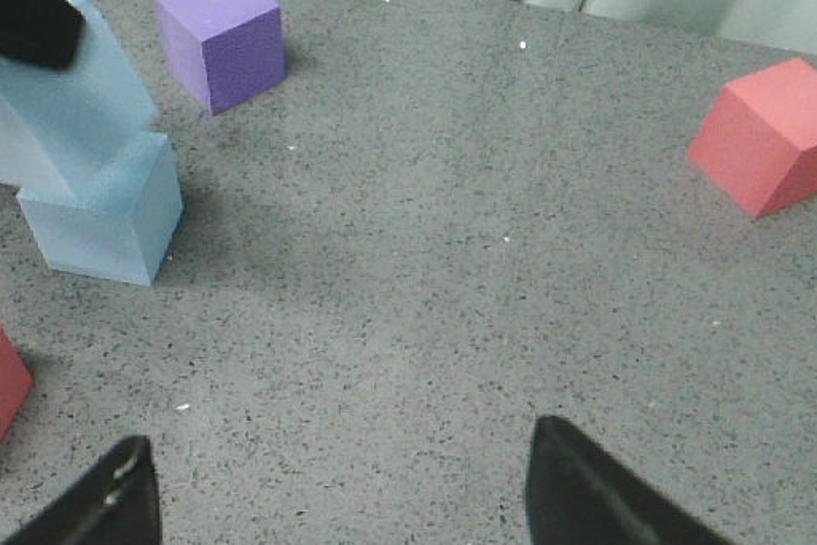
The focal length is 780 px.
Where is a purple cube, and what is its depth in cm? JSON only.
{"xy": [218, 19], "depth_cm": 48.6}
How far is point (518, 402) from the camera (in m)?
0.404
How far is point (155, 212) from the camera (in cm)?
42.4
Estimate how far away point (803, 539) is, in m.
0.366
